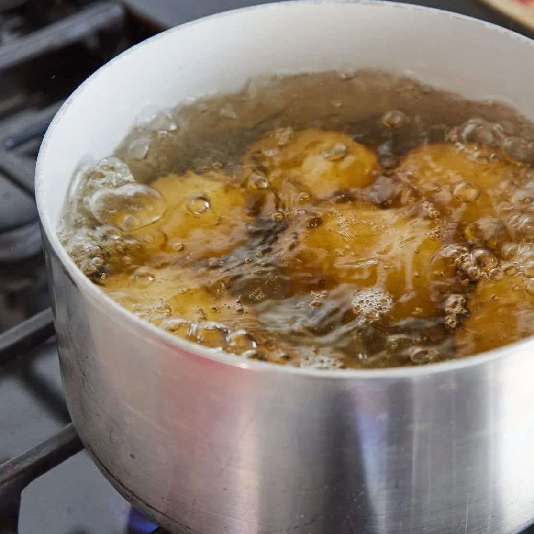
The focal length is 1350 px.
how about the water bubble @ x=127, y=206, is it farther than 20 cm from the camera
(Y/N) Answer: Y
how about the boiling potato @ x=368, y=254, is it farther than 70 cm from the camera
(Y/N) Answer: N
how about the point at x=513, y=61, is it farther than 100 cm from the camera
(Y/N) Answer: N
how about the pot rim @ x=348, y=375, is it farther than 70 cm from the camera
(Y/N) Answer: N
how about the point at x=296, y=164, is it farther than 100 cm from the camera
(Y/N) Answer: N
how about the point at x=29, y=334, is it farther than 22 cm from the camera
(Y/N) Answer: Y
